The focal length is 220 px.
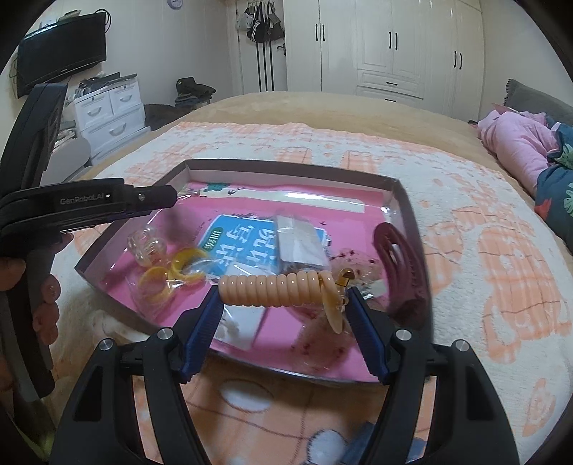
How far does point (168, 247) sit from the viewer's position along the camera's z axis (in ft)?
0.68

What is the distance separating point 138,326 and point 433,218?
1.044ft

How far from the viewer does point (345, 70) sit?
1.83 m

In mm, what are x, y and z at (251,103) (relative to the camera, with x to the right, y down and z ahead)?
(-157, -639, 921)

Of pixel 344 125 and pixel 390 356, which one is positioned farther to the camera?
pixel 344 125

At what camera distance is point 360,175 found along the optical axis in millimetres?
247

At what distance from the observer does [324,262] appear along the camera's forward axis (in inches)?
6.65

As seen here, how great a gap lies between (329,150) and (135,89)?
1573 mm

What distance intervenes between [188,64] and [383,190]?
8.846 feet

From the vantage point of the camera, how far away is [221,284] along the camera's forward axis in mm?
109

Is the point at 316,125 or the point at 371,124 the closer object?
the point at 316,125

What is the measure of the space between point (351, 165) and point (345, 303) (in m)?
0.28

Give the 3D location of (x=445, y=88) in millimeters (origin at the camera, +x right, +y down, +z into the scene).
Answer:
(1792, -1636, 1521)

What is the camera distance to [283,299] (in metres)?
0.10

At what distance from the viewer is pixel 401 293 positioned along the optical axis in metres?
0.13

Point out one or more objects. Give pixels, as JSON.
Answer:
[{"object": "coil band", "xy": [276, 290]}]

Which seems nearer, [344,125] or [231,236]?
[231,236]

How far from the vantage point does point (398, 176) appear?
0.978ft
